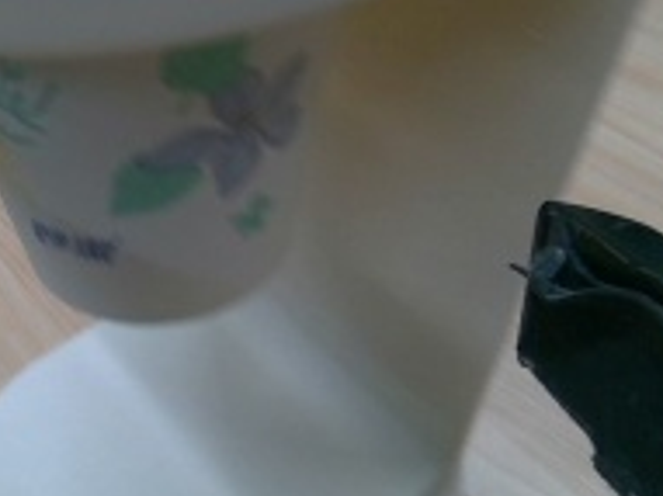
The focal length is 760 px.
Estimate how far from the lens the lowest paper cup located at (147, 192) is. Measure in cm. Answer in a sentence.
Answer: The lowest paper cup located at (147, 192) appears at a camera distance of 10.0 cm.
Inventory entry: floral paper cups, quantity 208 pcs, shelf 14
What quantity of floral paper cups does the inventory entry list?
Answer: 208 pcs
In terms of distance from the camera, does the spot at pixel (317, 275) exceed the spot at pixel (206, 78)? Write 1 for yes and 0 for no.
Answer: 1
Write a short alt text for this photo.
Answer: A blurry close-up of a flower-patterned cup and a pale curved surface, with a black object at the right edge.
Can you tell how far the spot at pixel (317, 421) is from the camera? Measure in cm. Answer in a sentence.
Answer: From the viewpoint of this photo, the spot at pixel (317, 421) is 21.3 cm away.
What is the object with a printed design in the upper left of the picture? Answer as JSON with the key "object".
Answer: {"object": "cup"}
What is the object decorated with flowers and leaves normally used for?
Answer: It is normally used for holding drinks.
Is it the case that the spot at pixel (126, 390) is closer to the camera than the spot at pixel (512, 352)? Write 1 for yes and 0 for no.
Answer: 1
